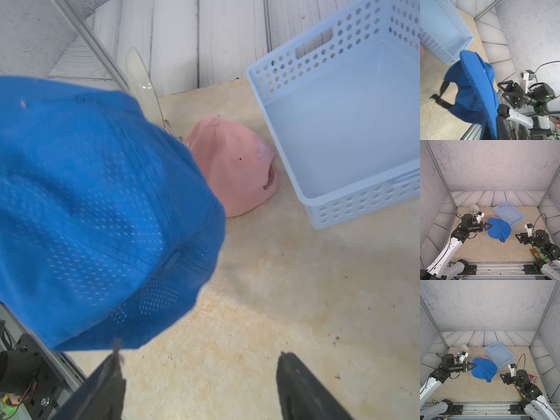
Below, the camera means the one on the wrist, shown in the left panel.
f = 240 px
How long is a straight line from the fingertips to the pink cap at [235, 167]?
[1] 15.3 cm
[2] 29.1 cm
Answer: [2]
